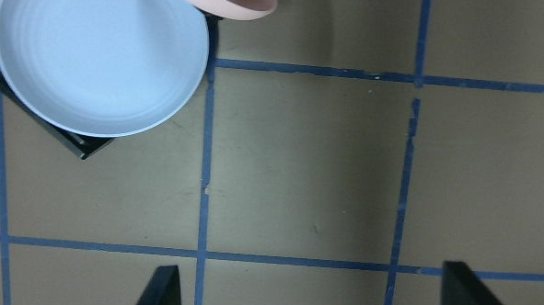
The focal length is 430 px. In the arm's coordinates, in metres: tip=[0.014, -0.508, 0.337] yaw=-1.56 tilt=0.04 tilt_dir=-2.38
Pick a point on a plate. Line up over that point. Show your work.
Plate: at (102, 50)
Where the gripper would land: (279, 129)
Error right in the image ≈ -0.191 m
Error up in the image ≈ 0.094 m
Image right, in the arm's axes = (cos(yaw), sin(yaw)) = (cos(-1.56), sin(-1.56)) = (0.011, -1.000)
Image up, in the arm's axes = (-sin(yaw), cos(yaw)) = (1.000, 0.011)
Move = error right × image right + error up × image up = -0.191 × (0.011, -1.000) + 0.094 × (1.000, 0.011) = (0.092, 0.192) m
Goal = tip + move = (0.014, -0.508) + (0.092, 0.192) = (0.106, -0.316) m
Distance to move = √(0.092² + 0.192²) = 0.213 m
Lined up already (within 0.02 m)? 0.213 ≥ 0.02, so no
